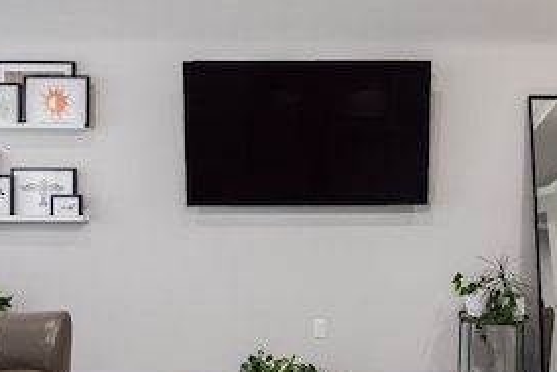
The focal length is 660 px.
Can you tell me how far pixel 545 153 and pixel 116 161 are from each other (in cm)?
271

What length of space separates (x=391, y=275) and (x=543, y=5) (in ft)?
6.40

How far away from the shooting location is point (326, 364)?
417 cm

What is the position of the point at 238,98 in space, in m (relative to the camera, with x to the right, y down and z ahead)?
(-0.24, -0.54, 4.14)

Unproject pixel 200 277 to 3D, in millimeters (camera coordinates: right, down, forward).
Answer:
(-500, 591, 4213)

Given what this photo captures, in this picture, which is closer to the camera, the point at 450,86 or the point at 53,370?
the point at 53,370

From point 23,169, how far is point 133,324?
47.4 inches

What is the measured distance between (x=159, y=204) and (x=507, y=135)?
2254 mm

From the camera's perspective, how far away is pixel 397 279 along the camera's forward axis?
4177mm

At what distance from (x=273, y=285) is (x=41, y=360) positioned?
1719 mm

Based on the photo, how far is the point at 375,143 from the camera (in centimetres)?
412

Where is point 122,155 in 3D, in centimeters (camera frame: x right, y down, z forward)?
(-99, -19, 424)

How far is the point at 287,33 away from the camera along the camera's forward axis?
166 inches

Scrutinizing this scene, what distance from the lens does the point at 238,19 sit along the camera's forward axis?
4.23 metres

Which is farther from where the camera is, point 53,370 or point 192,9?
point 192,9

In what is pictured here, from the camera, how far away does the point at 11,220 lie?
418 cm

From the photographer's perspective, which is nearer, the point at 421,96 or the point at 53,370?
the point at 53,370

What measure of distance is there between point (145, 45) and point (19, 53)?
804mm

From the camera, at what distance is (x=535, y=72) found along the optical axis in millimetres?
4205

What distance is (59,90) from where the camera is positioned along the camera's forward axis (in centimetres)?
421

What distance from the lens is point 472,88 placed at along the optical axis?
4.20 meters
